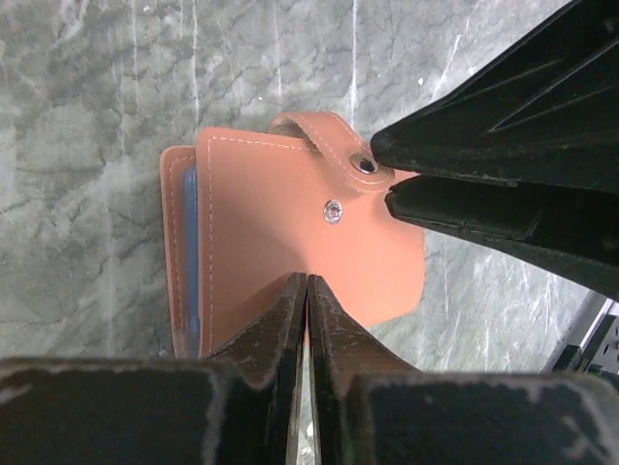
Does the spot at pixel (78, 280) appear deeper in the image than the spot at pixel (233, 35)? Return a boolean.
False
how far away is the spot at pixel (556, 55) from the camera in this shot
5.0 inches from the camera.
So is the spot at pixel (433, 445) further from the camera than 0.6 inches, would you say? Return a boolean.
True
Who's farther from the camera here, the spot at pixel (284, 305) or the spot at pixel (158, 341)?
I'd go with the spot at pixel (158, 341).
